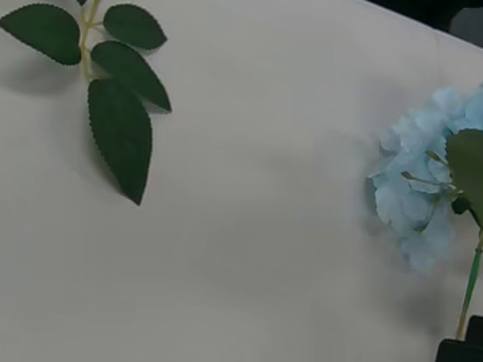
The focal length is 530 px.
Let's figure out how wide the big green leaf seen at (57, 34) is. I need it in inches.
About 1.6 inches.
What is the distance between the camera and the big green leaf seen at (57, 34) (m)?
About 0.293 meters.
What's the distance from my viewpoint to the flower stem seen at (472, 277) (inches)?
About 15.9 inches.
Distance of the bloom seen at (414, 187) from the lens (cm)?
About 41.3 centimeters.
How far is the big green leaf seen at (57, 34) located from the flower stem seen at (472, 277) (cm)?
About 34.2 centimeters.
